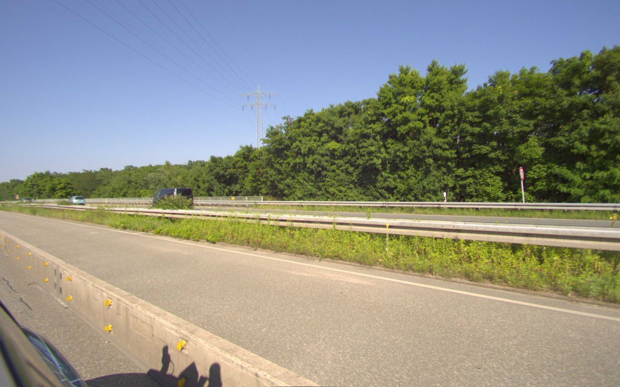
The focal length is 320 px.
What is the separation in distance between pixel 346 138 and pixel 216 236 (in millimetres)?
20056

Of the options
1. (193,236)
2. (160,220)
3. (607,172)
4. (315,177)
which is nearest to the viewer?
(193,236)

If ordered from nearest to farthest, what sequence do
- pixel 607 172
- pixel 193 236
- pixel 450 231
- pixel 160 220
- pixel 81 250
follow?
pixel 450 231 < pixel 81 250 < pixel 193 236 < pixel 160 220 < pixel 607 172

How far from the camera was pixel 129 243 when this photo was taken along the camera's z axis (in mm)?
10675

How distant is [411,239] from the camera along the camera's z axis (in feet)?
24.1

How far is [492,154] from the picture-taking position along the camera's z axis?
2086 cm

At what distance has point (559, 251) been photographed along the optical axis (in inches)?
230

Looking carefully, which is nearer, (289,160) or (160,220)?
(160,220)

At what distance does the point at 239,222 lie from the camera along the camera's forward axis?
1097 cm

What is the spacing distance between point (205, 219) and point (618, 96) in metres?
20.7

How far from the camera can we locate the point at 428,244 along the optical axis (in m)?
6.85

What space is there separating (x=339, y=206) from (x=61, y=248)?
18.5 m

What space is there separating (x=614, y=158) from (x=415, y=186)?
35.5ft

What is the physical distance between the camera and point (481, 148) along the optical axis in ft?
69.5

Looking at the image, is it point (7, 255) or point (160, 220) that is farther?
point (160, 220)

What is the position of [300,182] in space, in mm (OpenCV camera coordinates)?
(-417, -944, 31585)

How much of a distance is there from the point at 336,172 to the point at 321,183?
8.20ft

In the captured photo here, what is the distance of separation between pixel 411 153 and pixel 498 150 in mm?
5433

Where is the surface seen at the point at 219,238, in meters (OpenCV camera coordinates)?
(-2.73, 1.42, 10.24)

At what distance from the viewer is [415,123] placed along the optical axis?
75.0 ft

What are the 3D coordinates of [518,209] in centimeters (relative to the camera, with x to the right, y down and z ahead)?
(1177, 89, 1781)

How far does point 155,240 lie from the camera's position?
441 inches

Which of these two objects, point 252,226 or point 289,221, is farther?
point 252,226
